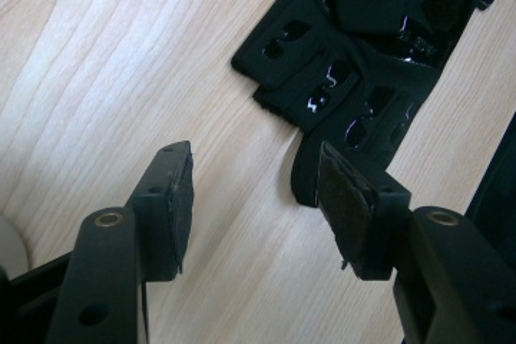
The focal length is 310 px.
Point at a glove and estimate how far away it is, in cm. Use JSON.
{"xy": [343, 59], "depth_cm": 15.7}
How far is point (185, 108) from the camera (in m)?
0.160
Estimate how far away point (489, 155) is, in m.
0.183
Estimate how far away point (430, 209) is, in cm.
7.5
